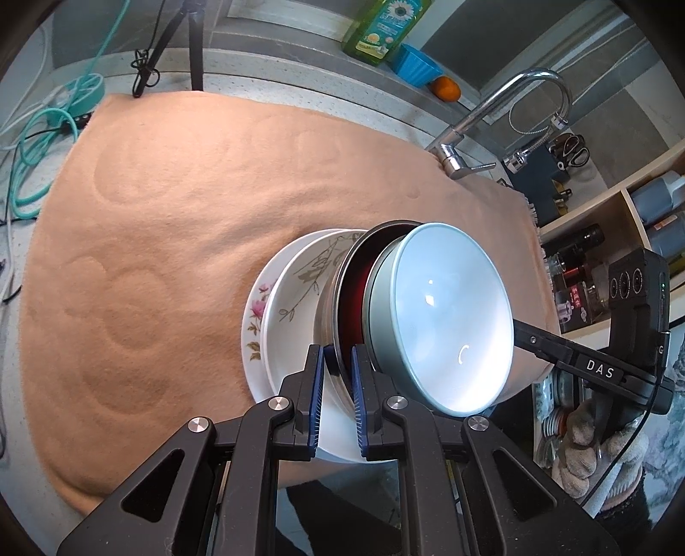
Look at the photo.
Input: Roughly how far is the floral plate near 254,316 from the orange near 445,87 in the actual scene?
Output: Straight line: 61.7 centimeters.
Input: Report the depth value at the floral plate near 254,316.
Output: Roughly 17.5 centimeters.
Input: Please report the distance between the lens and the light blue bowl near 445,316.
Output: About 15.3 centimeters.
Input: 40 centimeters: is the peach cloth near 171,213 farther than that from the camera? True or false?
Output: False
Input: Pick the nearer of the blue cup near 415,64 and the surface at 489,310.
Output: the surface at 489,310
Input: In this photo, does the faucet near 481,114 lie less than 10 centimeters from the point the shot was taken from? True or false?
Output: False
